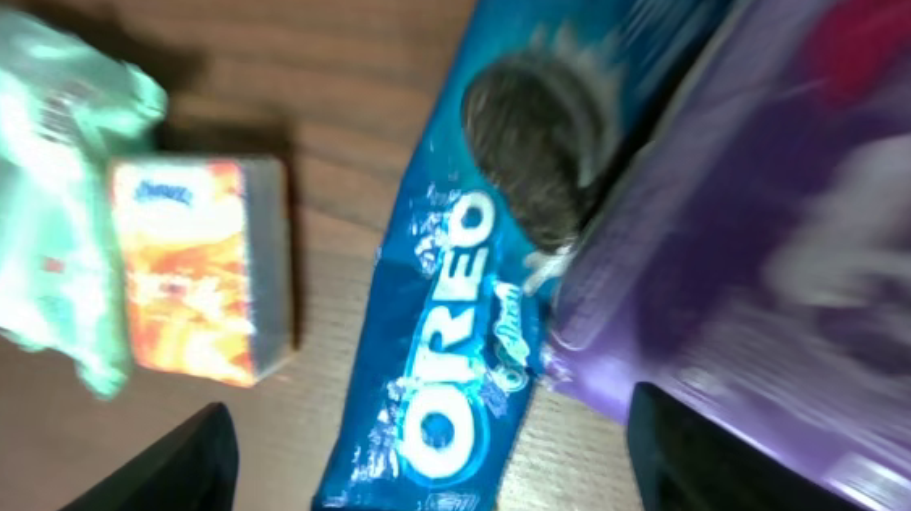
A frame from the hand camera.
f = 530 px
Tell me which way, left or right, the TCP should go for the green packet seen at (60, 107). Answer in JSON. -> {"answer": "left"}
Which way, up or down in the wrist camera picture, should the jaws move so they point straight at the green packet? Answer in JSON. -> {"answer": "up"}
how far do I still have to push forward to be even with the green packet
Answer in cm. Answer in JSON. -> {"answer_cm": 9.5}
